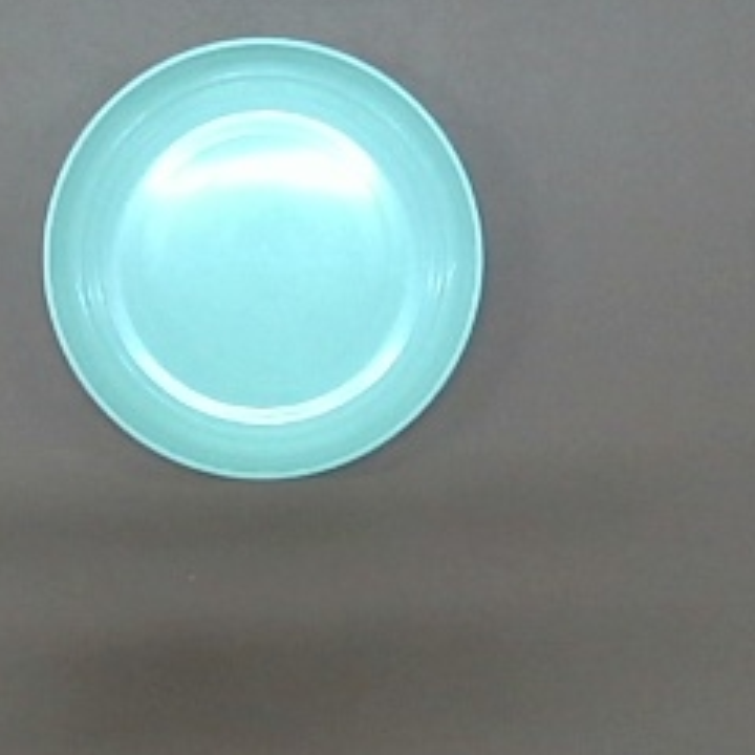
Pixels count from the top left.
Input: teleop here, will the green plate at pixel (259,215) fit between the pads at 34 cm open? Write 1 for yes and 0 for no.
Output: 1
